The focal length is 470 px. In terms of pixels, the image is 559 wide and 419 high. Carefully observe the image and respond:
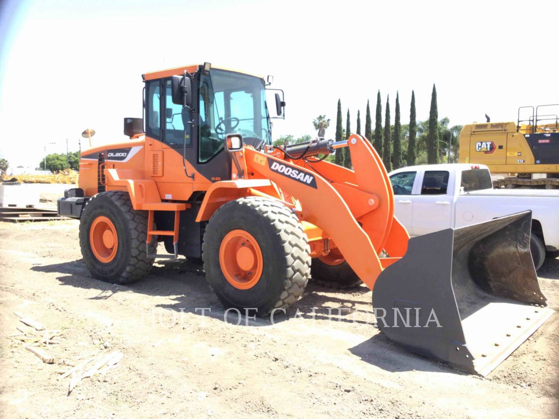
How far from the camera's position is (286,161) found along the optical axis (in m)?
6.05

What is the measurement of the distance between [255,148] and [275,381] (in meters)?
3.75

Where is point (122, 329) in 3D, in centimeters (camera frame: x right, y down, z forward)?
(-161, 123, 482)

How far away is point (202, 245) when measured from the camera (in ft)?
20.2

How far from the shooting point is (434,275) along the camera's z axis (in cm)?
404

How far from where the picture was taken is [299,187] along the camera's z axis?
5.60 meters

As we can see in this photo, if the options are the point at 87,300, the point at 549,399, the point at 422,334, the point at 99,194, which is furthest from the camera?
the point at 99,194

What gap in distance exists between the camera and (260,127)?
6898 millimetres

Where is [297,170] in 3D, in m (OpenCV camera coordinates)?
(0.22, -0.47, 5.64)

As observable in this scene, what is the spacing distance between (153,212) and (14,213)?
35.5 feet

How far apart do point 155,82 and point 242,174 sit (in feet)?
6.67

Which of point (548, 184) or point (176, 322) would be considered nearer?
point (176, 322)

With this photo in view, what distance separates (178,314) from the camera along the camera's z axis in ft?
17.5

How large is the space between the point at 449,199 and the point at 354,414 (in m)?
6.05

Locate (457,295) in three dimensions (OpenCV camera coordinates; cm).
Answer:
(197, 96, 522)

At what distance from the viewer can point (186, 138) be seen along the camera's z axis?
21.0 feet

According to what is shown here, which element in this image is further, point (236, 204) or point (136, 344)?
point (236, 204)

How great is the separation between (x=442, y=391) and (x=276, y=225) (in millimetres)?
2315

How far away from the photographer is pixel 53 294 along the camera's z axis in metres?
6.21

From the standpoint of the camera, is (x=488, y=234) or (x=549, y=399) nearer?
(x=549, y=399)

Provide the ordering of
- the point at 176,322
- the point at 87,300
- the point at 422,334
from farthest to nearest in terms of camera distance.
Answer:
the point at 87,300
the point at 176,322
the point at 422,334

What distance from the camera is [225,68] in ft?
21.1

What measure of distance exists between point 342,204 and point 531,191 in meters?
4.62
